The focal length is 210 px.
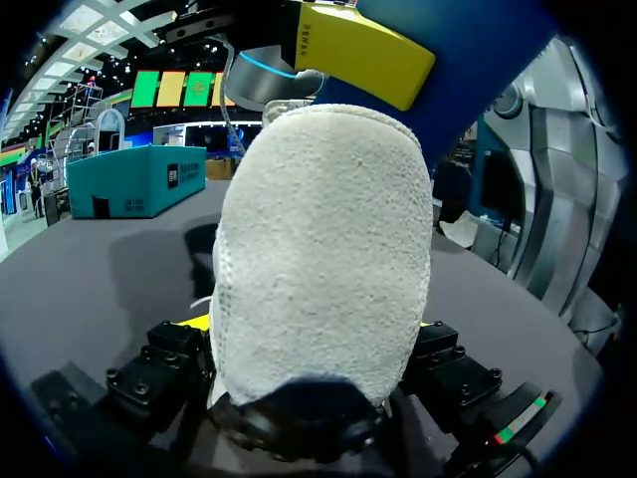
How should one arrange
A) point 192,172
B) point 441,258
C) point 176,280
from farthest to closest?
point 192,172 → point 441,258 → point 176,280

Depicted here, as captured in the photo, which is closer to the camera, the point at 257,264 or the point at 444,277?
the point at 257,264

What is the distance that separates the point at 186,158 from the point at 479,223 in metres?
1.339

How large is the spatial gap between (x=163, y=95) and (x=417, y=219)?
652.2 centimetres

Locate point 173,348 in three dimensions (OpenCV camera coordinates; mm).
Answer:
(-49, 39, 56)

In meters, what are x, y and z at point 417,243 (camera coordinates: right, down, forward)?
(0.029, 0.001, 0.053)

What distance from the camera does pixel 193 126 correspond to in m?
4.197

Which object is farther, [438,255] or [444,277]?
[438,255]

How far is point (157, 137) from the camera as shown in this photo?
413.3 cm

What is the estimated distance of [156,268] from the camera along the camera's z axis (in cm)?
18.2

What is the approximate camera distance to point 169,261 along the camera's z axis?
0.200m

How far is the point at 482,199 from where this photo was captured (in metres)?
1.010

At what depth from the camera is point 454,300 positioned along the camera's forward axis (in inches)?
7.16

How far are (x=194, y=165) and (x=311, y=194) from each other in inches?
23.89

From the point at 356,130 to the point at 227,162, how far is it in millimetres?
3537

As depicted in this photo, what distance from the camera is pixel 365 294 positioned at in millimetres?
49

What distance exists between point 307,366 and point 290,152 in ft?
0.179

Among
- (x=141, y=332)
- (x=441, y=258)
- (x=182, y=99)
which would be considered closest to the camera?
(x=141, y=332)

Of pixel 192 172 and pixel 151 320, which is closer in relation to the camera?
pixel 151 320

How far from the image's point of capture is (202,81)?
154.09 inches

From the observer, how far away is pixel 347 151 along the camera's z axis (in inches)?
1.99

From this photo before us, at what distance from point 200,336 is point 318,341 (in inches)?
2.14

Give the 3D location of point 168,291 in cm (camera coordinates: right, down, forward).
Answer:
(-12.8, 4.8, 15.4)
